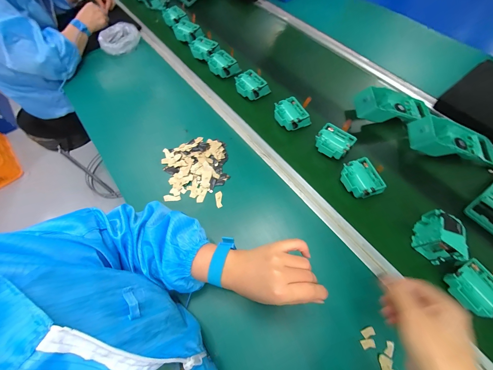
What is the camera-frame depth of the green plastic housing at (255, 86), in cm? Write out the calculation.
Opposite edges: (244, 71), (258, 99)
Physical span across the line of sight: about 8.4 cm
Span in pixels = sqrt((258 - 244)^2 + (99 - 71)^2) = 31 px
Focal length: about 220 px
Depth = focal length * physical span / span in pixels = 220 * 8.4 / 31 = 59.6 cm
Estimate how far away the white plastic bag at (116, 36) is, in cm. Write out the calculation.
Opposite edges: (97, 38), (140, 38)
Physical span across the line of sight: about 13.7 cm
Span in pixels = 140 - 97 = 43 px
Depth = focal length * physical span / span in pixels = 220 * 13.7 / 43 = 70.1 cm
